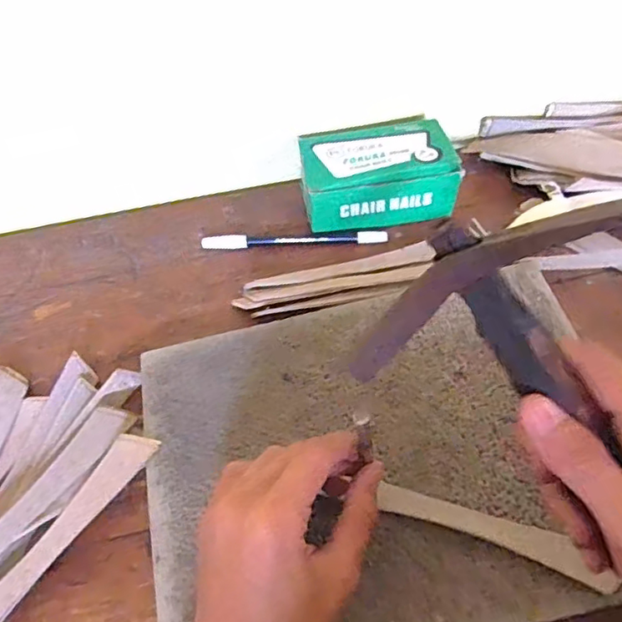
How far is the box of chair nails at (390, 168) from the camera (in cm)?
48.2
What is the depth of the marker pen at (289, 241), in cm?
47.4
